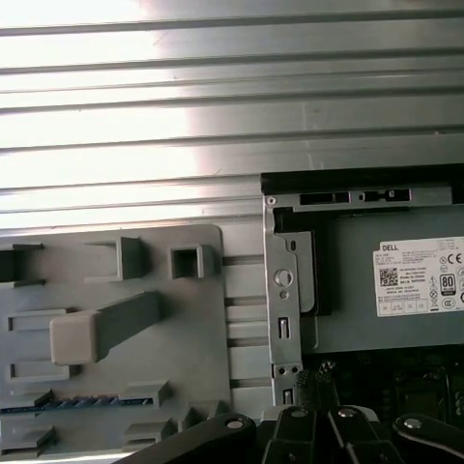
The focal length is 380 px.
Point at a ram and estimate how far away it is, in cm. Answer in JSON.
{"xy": [79, 402], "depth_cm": 35.0}
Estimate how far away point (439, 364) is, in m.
0.358
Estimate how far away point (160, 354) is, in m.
0.365
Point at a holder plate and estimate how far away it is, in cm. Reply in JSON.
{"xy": [200, 330], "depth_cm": 36.7}
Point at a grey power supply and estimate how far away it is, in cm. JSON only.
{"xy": [418, 280], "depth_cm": 21.9}
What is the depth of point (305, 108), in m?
0.381
